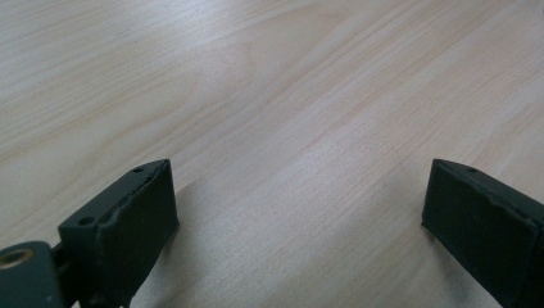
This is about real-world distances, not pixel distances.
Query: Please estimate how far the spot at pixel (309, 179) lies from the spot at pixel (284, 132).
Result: Roughly 0.023 metres.
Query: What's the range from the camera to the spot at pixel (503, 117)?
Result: Roughly 0.121 metres.
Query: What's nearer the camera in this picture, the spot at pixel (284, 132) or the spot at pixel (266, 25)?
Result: The spot at pixel (284, 132).
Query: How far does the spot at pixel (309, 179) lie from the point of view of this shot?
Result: Roughly 0.107 metres.
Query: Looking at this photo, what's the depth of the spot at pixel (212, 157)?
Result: Roughly 0.111 metres.
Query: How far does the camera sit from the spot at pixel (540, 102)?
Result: Roughly 0.124 metres.
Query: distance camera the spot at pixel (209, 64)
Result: Roughly 0.133 metres.
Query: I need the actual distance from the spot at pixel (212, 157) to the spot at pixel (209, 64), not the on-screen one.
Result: Roughly 0.050 metres.
